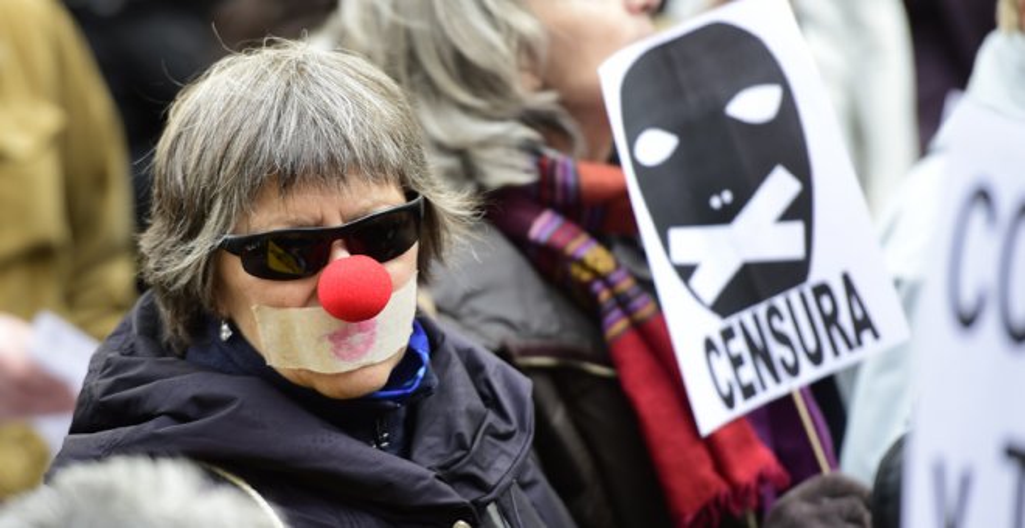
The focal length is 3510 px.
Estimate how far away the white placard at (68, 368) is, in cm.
579.3
